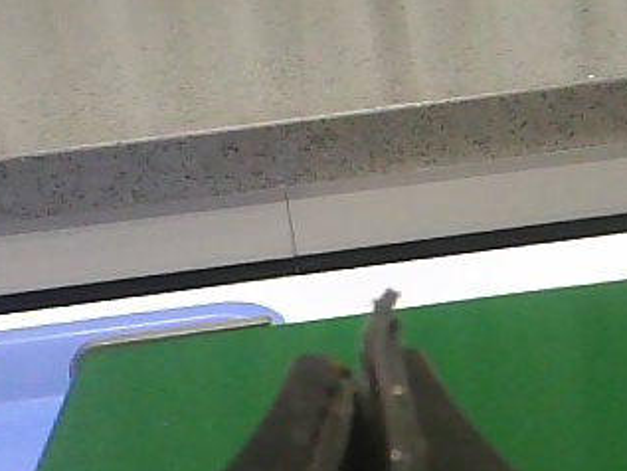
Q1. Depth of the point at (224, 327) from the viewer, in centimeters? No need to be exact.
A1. I'd say 39cm.

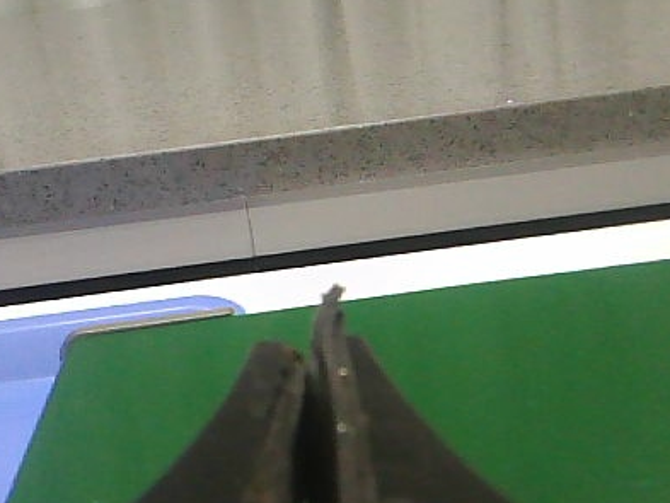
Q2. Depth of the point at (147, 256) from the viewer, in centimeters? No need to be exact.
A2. I'd say 56cm.

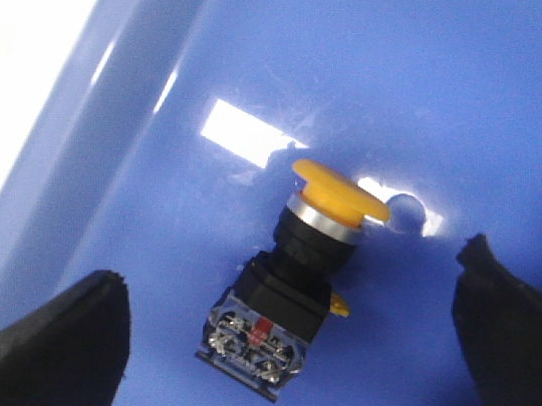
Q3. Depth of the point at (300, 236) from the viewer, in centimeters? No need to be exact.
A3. I'd say 16cm.

